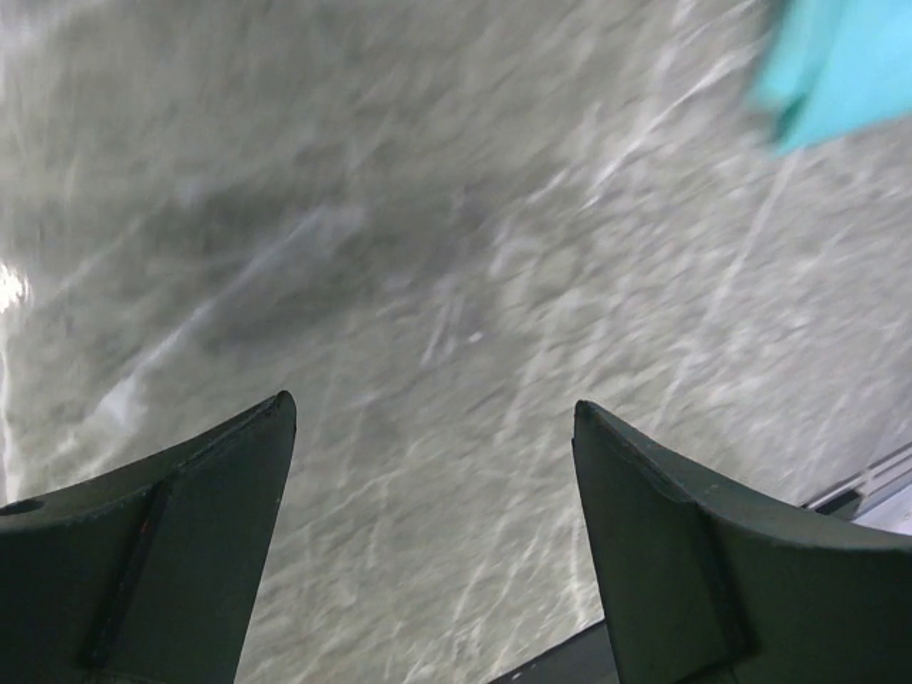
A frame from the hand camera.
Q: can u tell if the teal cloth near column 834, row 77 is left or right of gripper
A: right
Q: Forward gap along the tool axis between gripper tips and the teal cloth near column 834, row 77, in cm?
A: approximately 14.7 centimetres
